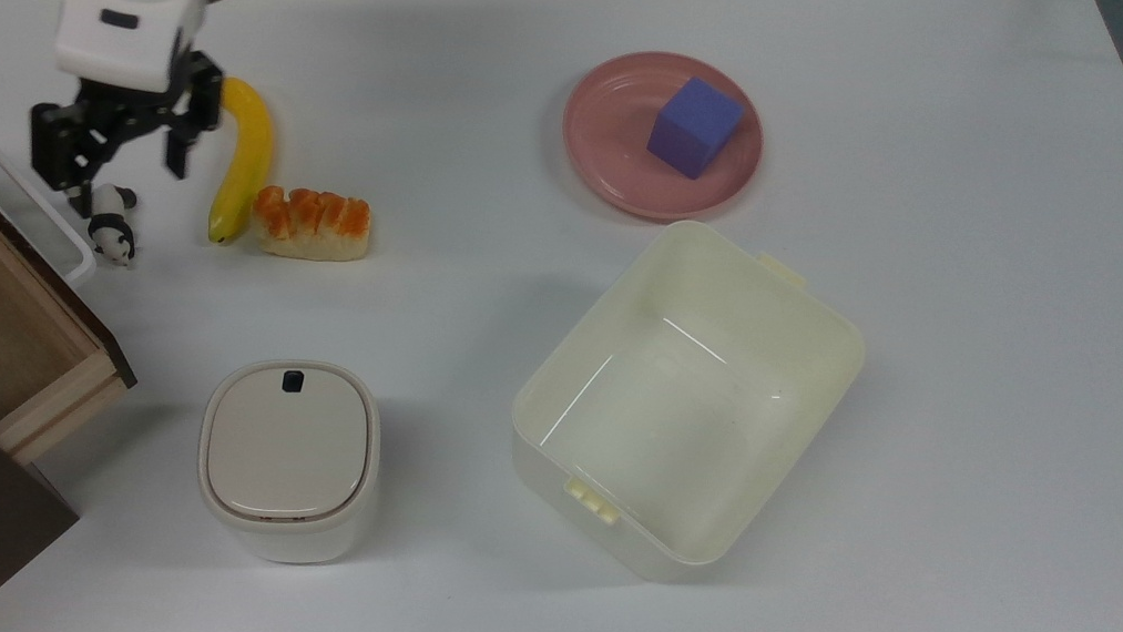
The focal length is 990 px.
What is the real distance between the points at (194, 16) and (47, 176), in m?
0.167
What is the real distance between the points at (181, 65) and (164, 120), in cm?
6.5
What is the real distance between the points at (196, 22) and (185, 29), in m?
0.021
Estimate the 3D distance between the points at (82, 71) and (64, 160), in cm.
11.8
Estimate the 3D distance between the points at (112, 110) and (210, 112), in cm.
9.2
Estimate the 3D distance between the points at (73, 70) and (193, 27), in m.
0.083
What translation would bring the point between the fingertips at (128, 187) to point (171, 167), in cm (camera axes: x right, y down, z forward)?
2.8, -1.9, 2.1
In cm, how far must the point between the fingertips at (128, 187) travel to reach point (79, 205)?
4.8
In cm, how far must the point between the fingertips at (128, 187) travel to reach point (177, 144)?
5.2
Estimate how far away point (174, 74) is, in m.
0.653
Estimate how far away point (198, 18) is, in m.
0.627
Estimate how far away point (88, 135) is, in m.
0.702
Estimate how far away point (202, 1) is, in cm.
62.0
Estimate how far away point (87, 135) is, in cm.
70.2
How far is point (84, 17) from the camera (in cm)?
56.8
